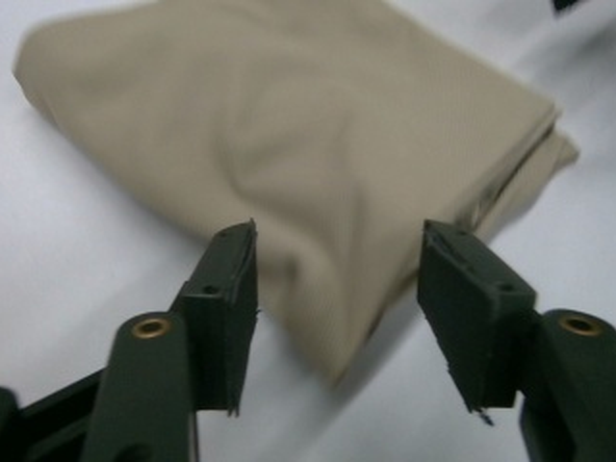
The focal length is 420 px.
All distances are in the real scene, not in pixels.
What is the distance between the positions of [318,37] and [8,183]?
0.147 m

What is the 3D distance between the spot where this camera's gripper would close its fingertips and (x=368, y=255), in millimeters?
11

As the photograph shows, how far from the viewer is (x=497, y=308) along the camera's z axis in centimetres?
6.8

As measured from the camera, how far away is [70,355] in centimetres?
13.0

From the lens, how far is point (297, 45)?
0.599 feet

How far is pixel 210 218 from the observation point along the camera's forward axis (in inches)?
5.30

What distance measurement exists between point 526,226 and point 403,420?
9.2 cm

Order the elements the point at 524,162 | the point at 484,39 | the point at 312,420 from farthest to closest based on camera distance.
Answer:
the point at 484,39, the point at 524,162, the point at 312,420

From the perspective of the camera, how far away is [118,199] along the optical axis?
16.2 cm

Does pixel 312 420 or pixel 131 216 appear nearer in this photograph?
pixel 312 420

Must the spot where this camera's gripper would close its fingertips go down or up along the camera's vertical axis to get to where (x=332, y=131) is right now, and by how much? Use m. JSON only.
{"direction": "up", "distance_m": 0.043}

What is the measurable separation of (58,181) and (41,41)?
0.054m

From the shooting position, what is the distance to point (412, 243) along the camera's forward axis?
0.116 meters

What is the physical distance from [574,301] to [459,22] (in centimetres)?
16.9

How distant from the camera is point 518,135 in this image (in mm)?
162

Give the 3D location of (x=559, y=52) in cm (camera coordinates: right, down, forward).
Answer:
(13.6, -9.7, 22.8)

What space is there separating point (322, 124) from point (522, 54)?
0.465ft

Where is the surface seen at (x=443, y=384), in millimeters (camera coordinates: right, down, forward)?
(43, 48, 133)

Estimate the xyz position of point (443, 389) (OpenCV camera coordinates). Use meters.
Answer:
(0.043, 0.050, 0.132)

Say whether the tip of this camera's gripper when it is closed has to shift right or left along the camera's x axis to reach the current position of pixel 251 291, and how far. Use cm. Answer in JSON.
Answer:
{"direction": "left", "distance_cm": 1.9}

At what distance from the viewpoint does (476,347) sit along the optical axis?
0.073m

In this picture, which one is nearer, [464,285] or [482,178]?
[464,285]

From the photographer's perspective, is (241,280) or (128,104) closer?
(241,280)

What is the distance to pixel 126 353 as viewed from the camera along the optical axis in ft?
0.195

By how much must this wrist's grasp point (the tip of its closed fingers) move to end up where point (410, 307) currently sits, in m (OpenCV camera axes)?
(0.028, 0.020, 0.031)

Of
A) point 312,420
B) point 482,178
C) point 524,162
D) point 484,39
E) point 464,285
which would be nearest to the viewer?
point 464,285

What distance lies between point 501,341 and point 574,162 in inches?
6.04
